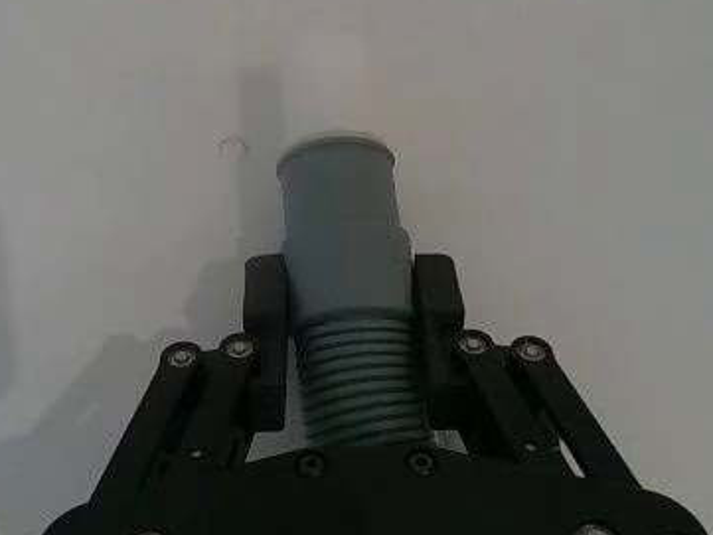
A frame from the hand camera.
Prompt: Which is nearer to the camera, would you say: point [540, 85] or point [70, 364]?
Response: Point [70, 364]

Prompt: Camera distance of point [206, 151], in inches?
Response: Approximately 7.2 inches

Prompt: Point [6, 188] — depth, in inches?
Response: Approximately 6.9 inches

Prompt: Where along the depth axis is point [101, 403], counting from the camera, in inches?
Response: Approximately 6.4 inches

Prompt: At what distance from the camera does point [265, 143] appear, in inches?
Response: Approximately 7.3 inches

